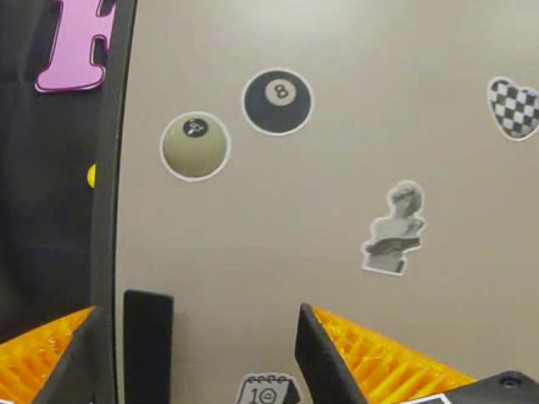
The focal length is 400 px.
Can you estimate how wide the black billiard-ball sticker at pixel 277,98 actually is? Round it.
~0.05 m
